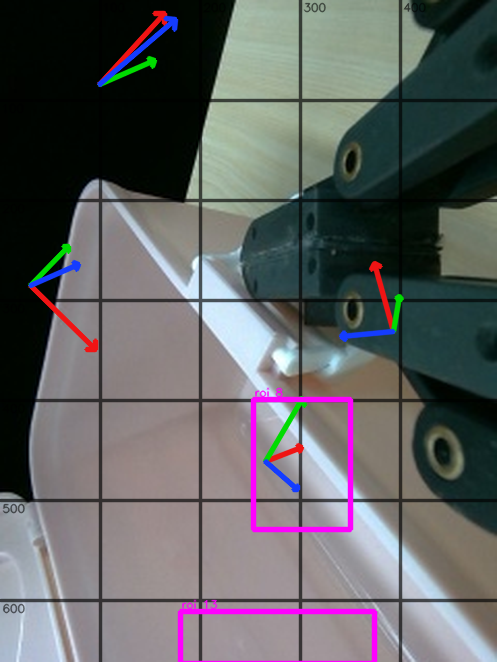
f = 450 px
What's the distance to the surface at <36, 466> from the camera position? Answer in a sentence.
Along the camera's viewing axis, the surface at <36, 466> is 231 millimetres out.
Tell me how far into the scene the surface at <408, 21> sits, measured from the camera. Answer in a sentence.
The surface at <408, 21> is at a depth of 196 millimetres.
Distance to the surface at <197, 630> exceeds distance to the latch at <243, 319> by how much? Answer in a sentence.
The depth of the surface at <197, 630> exceeds that of the latch at <243, 319> by 116 millimetres.
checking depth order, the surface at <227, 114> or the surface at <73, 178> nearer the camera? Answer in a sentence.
Of the surface at <227, 114> and the surface at <73, 178>, the shallower in depth is the surface at <227, 114>.
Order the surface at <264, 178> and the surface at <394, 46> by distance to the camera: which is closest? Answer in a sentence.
From the camera's viewpoint, the closer of the surface at <264, 178> and the surface at <394, 46> is the surface at <394, 46>.
